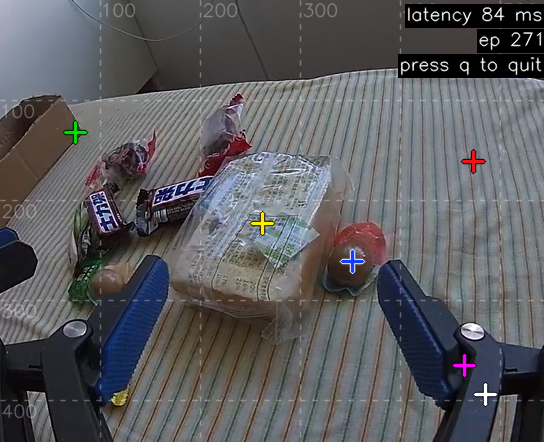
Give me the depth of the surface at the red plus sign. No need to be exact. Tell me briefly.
About 22 centimeters from the camera.
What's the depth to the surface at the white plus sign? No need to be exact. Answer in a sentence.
That's 5 centimeters.
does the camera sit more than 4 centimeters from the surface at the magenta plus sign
Yep.
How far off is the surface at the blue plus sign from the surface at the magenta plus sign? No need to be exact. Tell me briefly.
Straight line: 12 centimeters.
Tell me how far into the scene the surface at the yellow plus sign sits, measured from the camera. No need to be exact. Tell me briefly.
18 centimeters.
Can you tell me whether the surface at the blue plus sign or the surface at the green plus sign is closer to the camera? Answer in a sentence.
The nearer one is the surface at the blue plus sign.
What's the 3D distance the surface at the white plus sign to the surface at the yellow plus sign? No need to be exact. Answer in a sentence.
It comes to 14 centimeters.
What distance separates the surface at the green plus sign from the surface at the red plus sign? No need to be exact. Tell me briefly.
Best guess: 46 centimeters.
